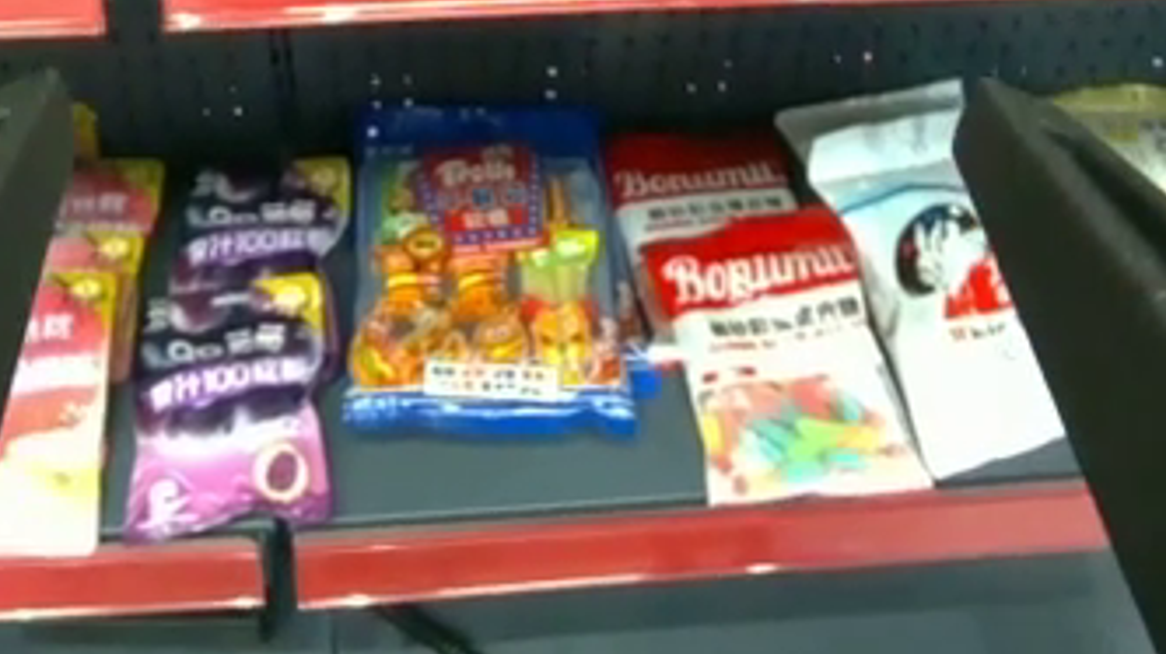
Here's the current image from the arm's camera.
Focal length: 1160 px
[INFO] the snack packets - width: 151 mm
